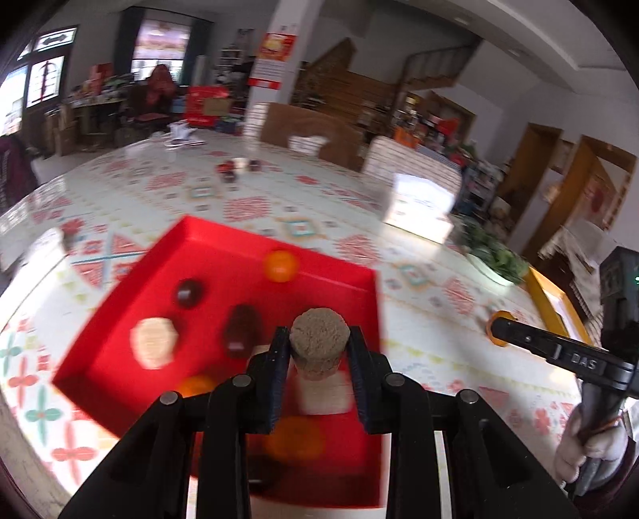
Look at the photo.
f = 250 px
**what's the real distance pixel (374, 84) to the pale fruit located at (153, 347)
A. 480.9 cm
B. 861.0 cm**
A

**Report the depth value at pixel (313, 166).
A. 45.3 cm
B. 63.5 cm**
B

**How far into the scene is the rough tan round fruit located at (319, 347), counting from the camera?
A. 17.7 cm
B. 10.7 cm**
B

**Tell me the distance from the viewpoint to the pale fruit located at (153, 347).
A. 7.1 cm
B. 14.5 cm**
B

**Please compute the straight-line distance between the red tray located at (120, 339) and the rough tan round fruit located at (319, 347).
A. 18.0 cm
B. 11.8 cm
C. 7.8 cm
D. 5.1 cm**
A

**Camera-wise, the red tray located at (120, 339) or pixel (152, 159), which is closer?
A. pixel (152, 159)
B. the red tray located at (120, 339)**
B

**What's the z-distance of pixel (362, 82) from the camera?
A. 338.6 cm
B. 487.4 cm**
A

